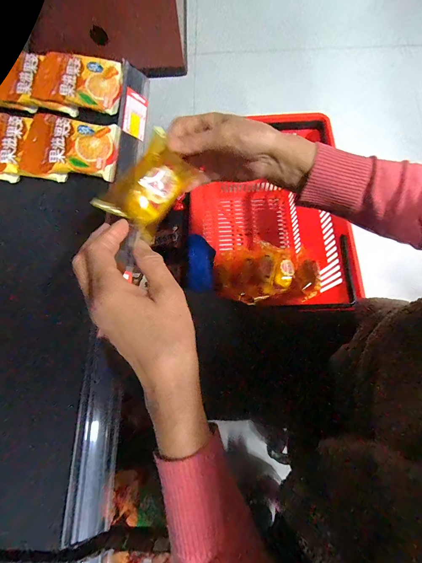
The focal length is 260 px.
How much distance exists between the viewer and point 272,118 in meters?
0.62

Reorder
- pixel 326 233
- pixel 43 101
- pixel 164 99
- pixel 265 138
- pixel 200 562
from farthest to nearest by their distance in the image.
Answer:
pixel 164 99 > pixel 326 233 > pixel 43 101 > pixel 265 138 > pixel 200 562

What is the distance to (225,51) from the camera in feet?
2.77

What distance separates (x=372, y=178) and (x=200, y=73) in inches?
36.88

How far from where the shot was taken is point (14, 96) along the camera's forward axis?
41.0cm

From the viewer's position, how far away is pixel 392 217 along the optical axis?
0.31m

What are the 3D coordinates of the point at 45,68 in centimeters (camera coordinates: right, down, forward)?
(-26.5, -34.0, 42.3)

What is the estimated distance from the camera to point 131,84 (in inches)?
17.71

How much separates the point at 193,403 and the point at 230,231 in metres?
0.65

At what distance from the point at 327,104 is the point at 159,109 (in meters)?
0.66

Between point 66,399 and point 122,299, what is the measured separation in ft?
1.26

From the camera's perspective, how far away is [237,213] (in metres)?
0.81

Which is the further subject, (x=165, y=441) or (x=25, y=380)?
(x=25, y=380)

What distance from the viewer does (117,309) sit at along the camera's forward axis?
0.20m

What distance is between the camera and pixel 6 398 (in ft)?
1.38

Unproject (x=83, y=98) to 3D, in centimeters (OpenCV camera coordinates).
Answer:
(-19.9, -28.5, 41.3)

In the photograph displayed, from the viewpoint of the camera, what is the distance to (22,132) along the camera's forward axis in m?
0.39

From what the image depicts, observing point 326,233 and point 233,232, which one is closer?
point 326,233

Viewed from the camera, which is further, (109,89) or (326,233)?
(326,233)

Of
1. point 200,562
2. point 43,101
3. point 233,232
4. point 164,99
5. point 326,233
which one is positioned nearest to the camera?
point 200,562

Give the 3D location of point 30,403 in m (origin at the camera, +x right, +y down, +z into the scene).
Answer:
(-0.297, 0.201, 0.436)

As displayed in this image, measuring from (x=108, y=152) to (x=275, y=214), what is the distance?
53.3cm

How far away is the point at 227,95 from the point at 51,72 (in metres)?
0.72
